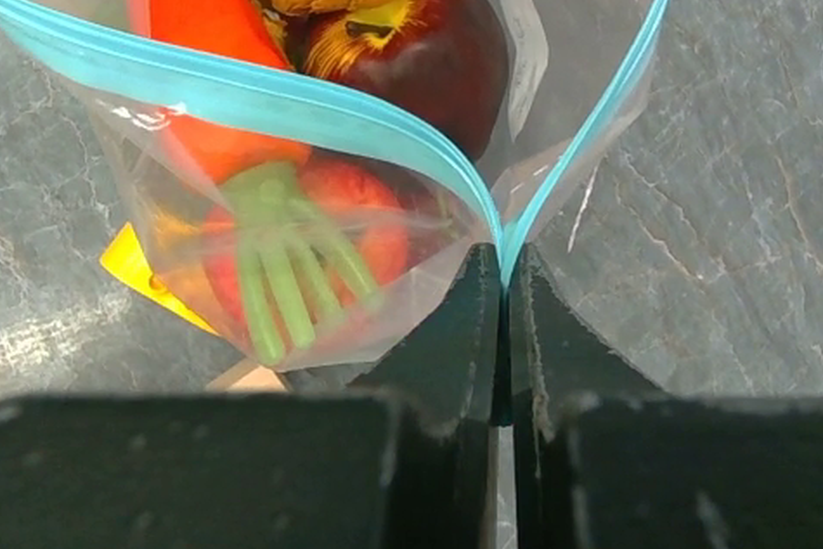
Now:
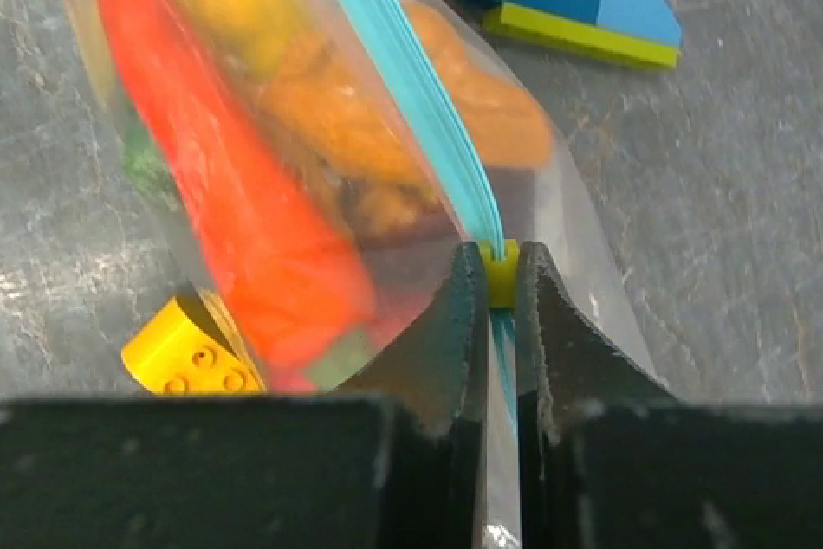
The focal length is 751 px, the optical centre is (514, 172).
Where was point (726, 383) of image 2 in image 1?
[724, 239]
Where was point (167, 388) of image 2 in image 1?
[153, 288]
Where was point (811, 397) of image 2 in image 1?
[810, 245]
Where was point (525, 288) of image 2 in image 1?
on the gripper
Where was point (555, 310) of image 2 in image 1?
on the gripper
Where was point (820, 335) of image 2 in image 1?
[807, 181]
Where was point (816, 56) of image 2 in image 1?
out of view
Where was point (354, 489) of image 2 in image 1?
on the gripper
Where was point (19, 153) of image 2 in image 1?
out of view
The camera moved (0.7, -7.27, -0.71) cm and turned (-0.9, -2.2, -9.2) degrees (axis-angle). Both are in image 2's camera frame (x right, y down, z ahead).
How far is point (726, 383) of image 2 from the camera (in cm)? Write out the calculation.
Same point in image 1: (724, 239)
Lens distortion: small
With the camera's turn undone = (724, 239) rotated by (0.9, 2.2, 9.2) degrees = (742, 263)
Parallax in y = 263 - 383 = -120 px
Pixels from centre = 263 - 172 = 91 px
Depth = (focal length * move down - pixels from centre * move ahead) / parallax = (751 * (-7.27) - 91 * (-0.71)) / (-120) = (-5459.77 - (-64.61)) / (-120) = -5395.16 / (-120) = 45.0 cm
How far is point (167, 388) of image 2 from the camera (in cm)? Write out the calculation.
Same point in image 1: (153, 288)
Lens distortion: small
With the camera's turn undone = (153, 288) rotated by (0.9, 2.2, 9.2) degrees = (176, 218)
Parallax in y = 218 - 388 = -170 px
Pixels from centre = 218 - 172 = 46 px
Depth = (focal length * move down - pixels from centre * move ahead) / parallax = (751 * (-7.27) - 46 * (-0.71)) / (-170) = (-5459.77 - (-32.66)) / (-170) = -5427.11 / (-170) = 31.9 cm
